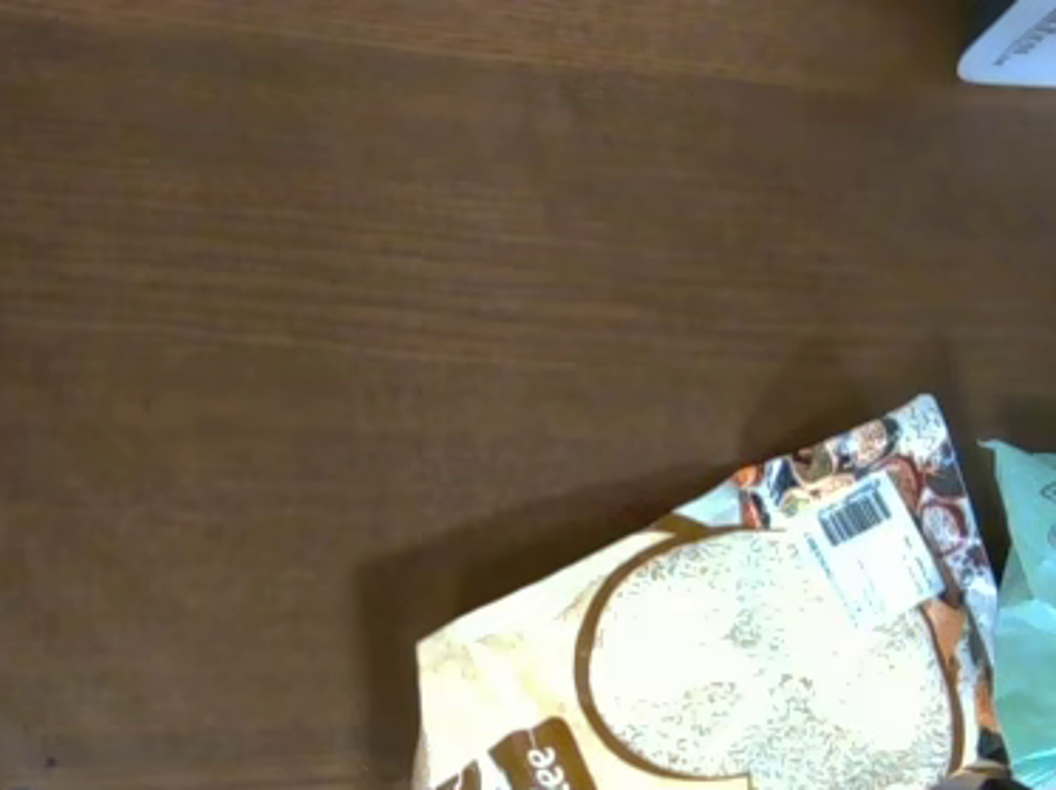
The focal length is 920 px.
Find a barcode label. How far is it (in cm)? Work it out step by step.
Location: (847, 519)
Opposite edges: (823, 530), (884, 500)
Apparent size = √((884 - 823)² + (530 - 500)²) = 68 px
Actual size ≈ 2.4 cm
Depth = focal length · actual size / apparent size = 920 · 2.4 / 68 = 32.5 cm
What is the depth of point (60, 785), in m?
0.310
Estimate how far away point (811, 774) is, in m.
0.329
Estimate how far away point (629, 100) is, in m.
0.328
